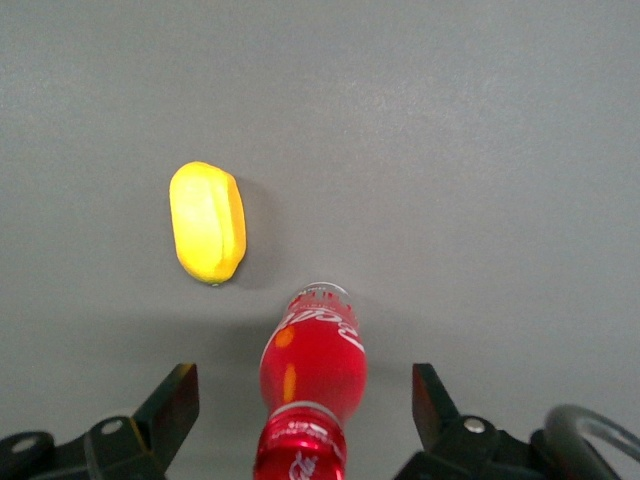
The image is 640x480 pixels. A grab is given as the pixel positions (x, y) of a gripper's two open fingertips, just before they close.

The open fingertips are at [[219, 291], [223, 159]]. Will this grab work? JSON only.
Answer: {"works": true}

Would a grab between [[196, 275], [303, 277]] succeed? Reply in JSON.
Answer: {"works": false, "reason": "blocked"}

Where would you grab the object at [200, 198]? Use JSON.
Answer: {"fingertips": [[171, 227], [261, 221]]}

